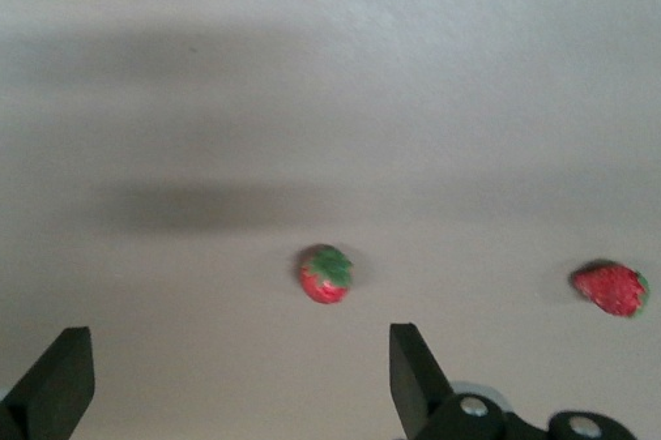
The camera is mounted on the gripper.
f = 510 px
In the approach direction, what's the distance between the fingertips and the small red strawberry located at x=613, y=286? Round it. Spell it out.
Five inches.
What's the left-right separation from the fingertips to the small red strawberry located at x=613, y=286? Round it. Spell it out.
Eight inches to the right.
